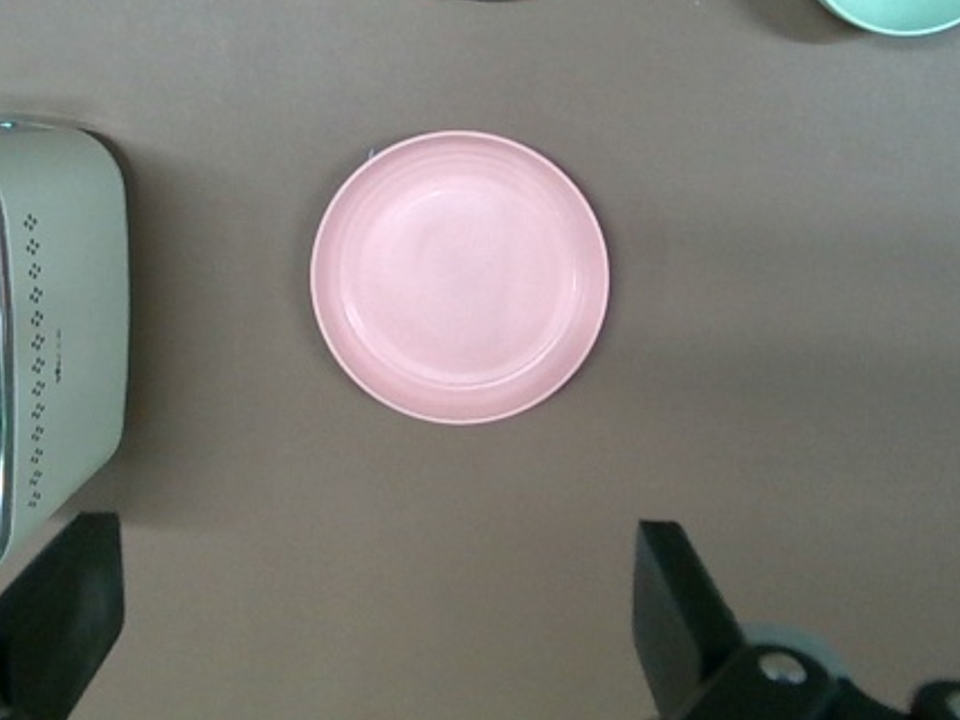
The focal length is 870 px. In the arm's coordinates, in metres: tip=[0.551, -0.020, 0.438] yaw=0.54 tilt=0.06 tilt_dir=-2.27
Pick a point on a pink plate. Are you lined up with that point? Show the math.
Pink plate: at (462, 275)
Going straight down, the gripper lands at: (455, 260)
Gap right in the picture ≈ 0.005 m
Gap up in the picture ≈ -0.010 m
Picture right, in the arm's axes = (cos(yaw), sin(yaw)) = (cos(0.54), sin(0.54)) = (0.858, 0.514)
Picture up, in the arm's axes = (-sin(yaw), cos(yaw)) = (-0.514, 0.858)
Move = gap right × picture right + gap up × picture up = 0.005 × (0.858, 0.514) + (-0.010) × (-0.514, 0.858) = (0.009, -0.006) m
New position = tip + move = (0.551, -0.020) + (0.009, -0.006) = (0.560, -0.026) m
Distance to move = √(0.009² + (-0.006)²) = 0.011 m
Lined up (within 0.02 m)? 0.011 < 0.02, so yes
